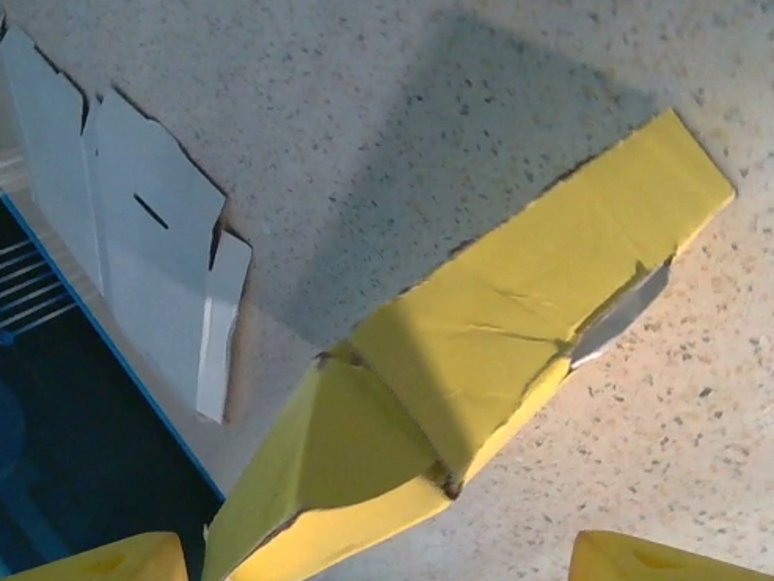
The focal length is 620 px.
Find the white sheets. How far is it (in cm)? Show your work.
Position in the image: (131, 244)
Edges: (15, 27), (230, 350)
Size in the image = √((230 - 15)² + (350 - 27)²) = 388 px
True size ≈ 30.7 cm
Depth = focal length × true size / size in the image = 620 × 30.7 / 388 = 49.1 cm
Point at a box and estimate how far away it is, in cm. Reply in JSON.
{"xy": [531, 306], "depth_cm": 12.5}
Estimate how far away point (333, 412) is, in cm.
10.3
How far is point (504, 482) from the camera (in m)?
0.318
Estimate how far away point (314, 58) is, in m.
0.265
